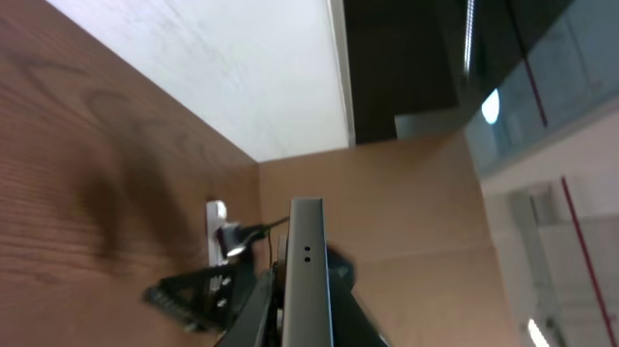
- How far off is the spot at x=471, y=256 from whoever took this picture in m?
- Its depth is about 0.991 metres.
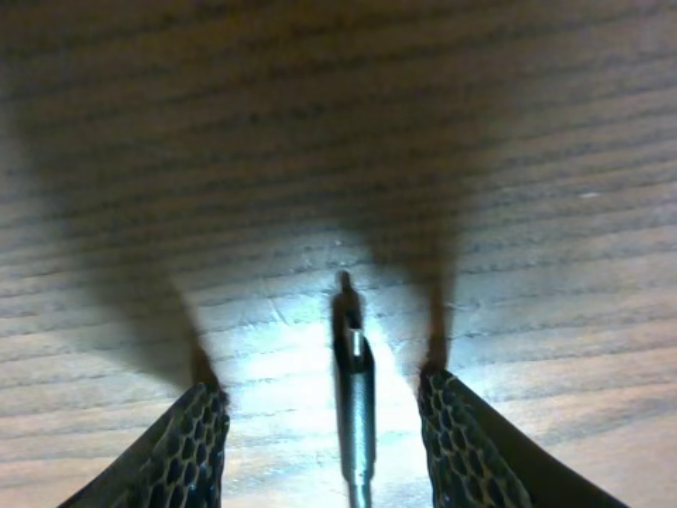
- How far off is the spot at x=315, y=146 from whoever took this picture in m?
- Its depth is about 0.064 metres.
